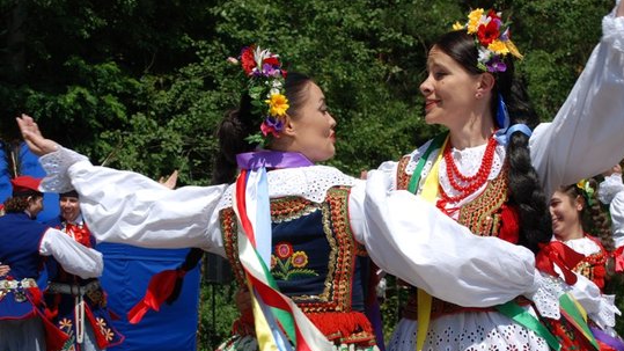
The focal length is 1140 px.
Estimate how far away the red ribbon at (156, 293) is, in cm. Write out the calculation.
Opposite edges: (174, 269), (137, 323)
Actual size ≈ 21.4 cm
Apparent size = √((174 - 137)² + (323 - 269)²) = 65 px
Depth = focal length · actual size / apparent size = 1140 · 21.4 / 65 = 375.3 cm
